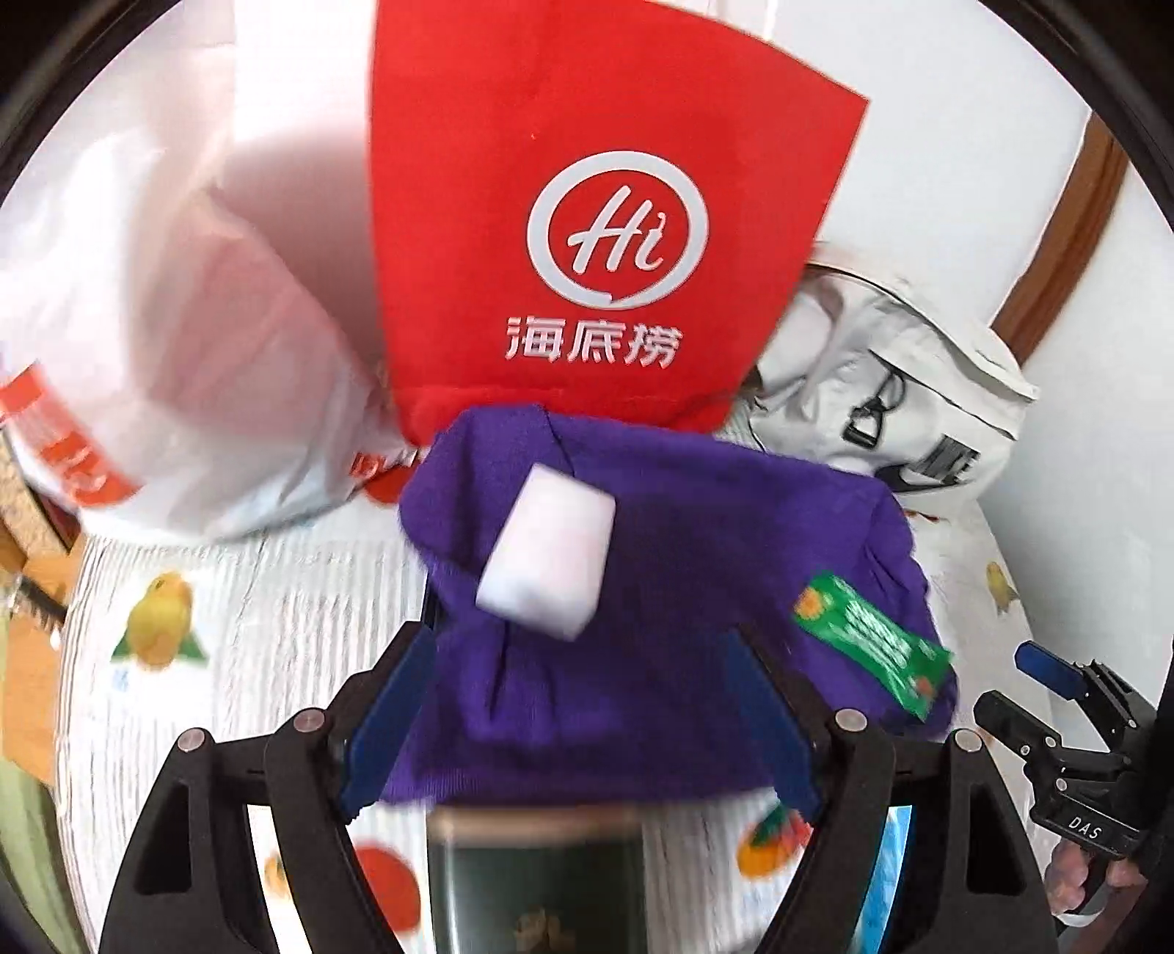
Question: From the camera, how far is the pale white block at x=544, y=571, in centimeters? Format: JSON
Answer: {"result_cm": 20.0}

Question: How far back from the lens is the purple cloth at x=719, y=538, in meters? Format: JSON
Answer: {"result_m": 0.284}

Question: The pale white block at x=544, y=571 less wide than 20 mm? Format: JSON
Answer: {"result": false}

